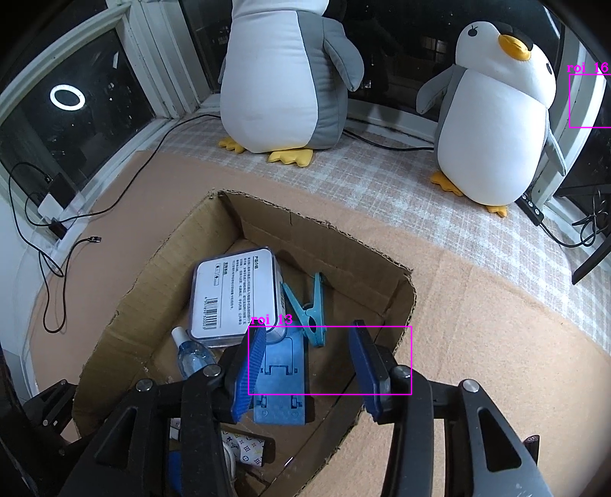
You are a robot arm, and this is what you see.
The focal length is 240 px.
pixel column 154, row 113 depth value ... 15.9 inches
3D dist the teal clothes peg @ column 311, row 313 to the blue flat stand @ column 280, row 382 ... 2.1 inches
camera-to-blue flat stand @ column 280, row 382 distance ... 5.9 inches
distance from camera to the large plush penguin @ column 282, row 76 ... 7.5 inches
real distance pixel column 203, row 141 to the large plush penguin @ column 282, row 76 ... 8.7 inches
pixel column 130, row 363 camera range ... 6.2 inches
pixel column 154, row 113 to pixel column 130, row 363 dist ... 22.6 inches
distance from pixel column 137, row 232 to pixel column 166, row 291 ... 6.2 inches
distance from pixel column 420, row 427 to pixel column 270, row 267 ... 5.5 inches
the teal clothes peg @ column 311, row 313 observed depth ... 6.4 inches
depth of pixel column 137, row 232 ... 10.3 inches
